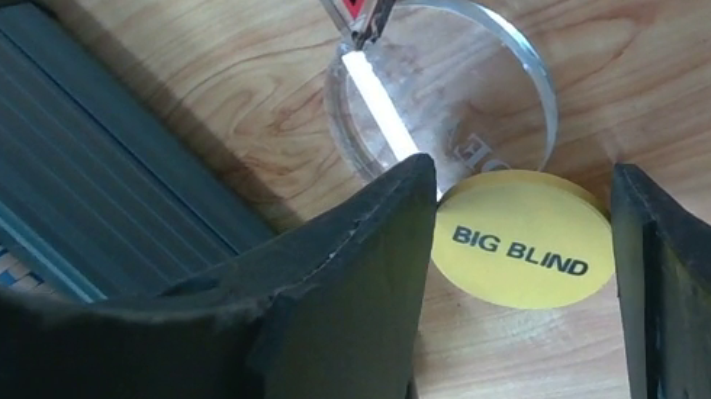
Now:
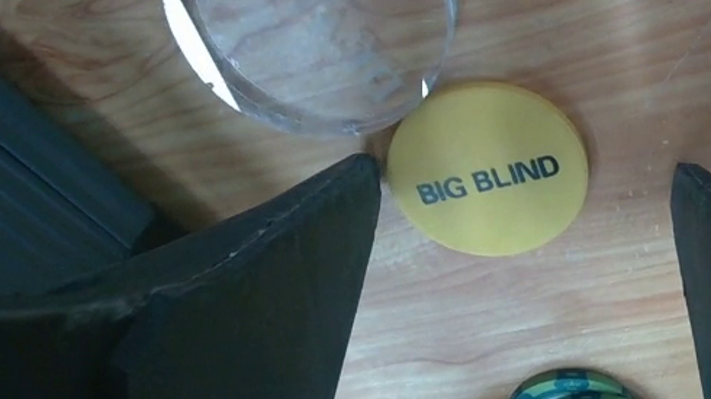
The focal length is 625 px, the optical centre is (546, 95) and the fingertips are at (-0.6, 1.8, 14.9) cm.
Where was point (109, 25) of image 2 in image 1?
[294, 139]
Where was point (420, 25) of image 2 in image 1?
[525, 121]
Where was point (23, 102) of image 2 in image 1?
[239, 203]
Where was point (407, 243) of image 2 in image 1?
[539, 318]
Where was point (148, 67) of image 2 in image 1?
[322, 170]
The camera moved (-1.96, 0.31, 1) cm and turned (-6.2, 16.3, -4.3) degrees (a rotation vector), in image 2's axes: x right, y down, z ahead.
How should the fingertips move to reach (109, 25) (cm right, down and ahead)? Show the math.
Match in image 1: (294, 139)
Lens distortion: small
With the camera's turn undone = (294, 139) rotated by (6.2, -16.3, 4.3) degrees = (53, 43)
Shift in x = 53 - 109 = -56 px
Pixels from centre = 53 - 546 = -493 px
Depth = (focal length * move right - pixels from centre * move ahead) / shift = (625 * (-1.96) - (-493) * 1) / (-56) = (-1225 - (-493)) / (-56) = -732 / (-56) = 13.1 cm
Right of the camera = (x - centre x) * depth / focal length = (109 - 546) * 13.1 / 625 = -9.2 cm
Down from the camera = (y - centre y) * depth / focal length = (25 - 95) * 13.1 / 625 = -1.5 cm
From the fingertips = (right, down, depth) - fingertips = (-9.2, -1.5, 13.1) - (-0.6, 1.8, 14.9) = (-8.6, -3.3, -1.8) cm
Between the fingers? no
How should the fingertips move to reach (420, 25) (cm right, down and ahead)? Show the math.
Match in image 1: (525, 121)
Lens distortion: small
With the camera's turn undone = (525, 121) rotated by (6.2, -16.3, 4.3) degrees = (341, 44)
Shift in x = 341 - 420 = -79 px
Pixels from centre = 341 - 546 = -205 px
Depth = (focal length * move right - pixels from centre * move ahead) / shift = (625 * (-1.96) - (-205) * 1) / (-79) = (-1225 - (-205)) / (-79) = -1020 / (-79) = 12.9 cm
Right of the camera = (x - centre x) * depth / focal length = (420 - 546) * 12.9 / 625 = -2.6 cm
Down from the camera = (y - centre y) * depth / focal length = (25 - 95) * 12.9 / 625 = -1.4 cm
From the fingertips = (right, down, depth) - fingertips = (-2.6, -1.4, 12.9) - (-0.6, 1.8, 14.9) = (-2.0, -3.2, -2.0) cm
Between the fingers? no
